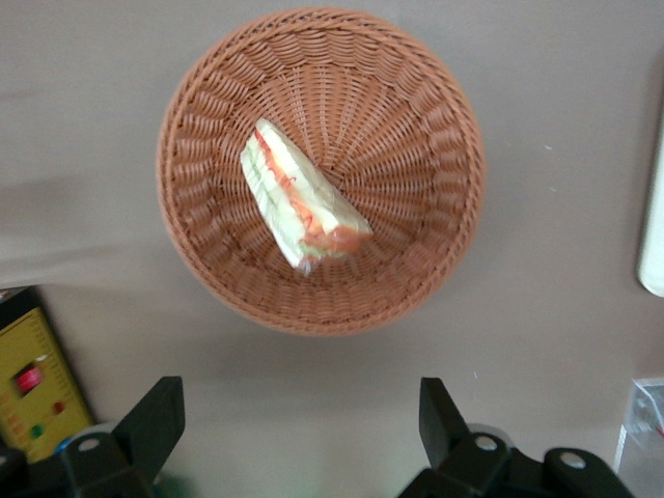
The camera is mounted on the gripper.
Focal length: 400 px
> Work out which of the surface at (x=194, y=55) and the surface at (x=614, y=481) is closer to the camera.
the surface at (x=614, y=481)
> Work out which of the basket near (x=436, y=104) and the surface at (x=39, y=437) is closer to the camera.
the basket near (x=436, y=104)
> Work out which of the sandwich near (x=302, y=202) and the surface at (x=98, y=184) is closer to the camera.
the sandwich near (x=302, y=202)
